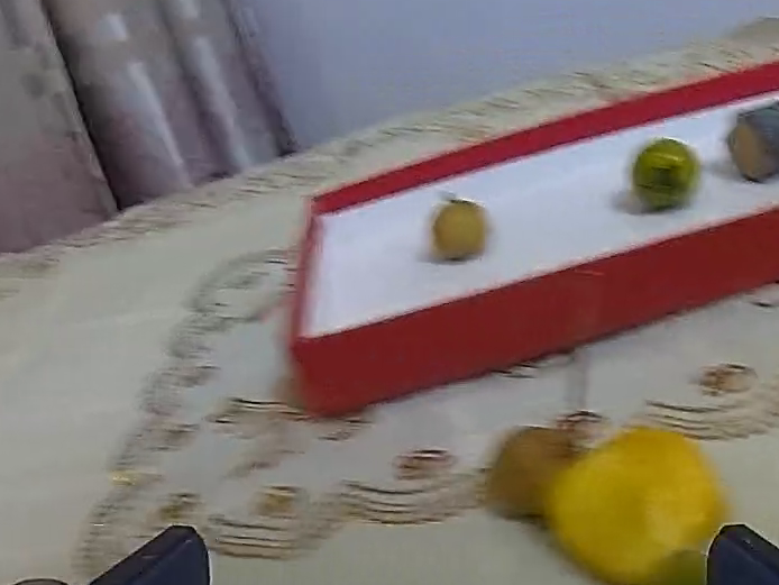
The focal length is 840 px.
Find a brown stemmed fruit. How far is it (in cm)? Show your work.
Location: (530, 471)
Edge pixels: (502, 514), (553, 426)
Size in pixels = √((553 − 502)² + (514 − 426)²) = 102 px
Real size ≈ 3.0 cm
Depth = focal length × real size ÷ size in pixels = 840 × 3.0 ÷ 102 = 24.7 cm
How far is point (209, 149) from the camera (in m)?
1.131
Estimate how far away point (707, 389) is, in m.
0.274
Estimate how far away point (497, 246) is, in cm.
41.1
